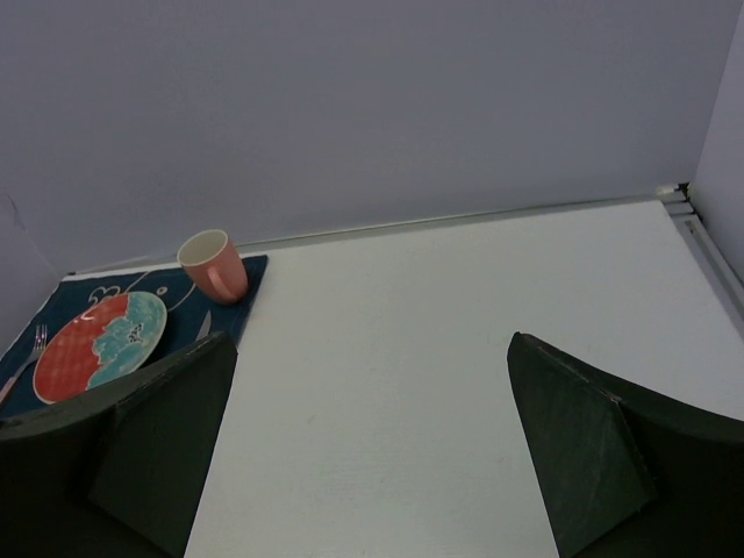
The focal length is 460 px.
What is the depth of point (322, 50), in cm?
59.6
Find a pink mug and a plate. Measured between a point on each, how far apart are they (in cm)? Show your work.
Pink mug: pixel (207, 256), depth: about 71.1 cm
Plate: pixel (112, 337), depth: about 73.5 cm
Difference across the image: about 21.0 cm
Depth difference = 73.5 - 71.1 = 2.4 cm
Total distance = sqrt(difference across the image^2 + depth difference^2) = sqrt(21.0^2 + 2.4^2) = 21.1 cm
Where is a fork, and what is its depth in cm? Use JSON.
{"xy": [40, 340], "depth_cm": 79.1}
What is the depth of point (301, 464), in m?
0.51
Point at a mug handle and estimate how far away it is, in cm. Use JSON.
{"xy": [215, 279], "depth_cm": 67.9}
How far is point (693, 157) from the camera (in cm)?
65.2
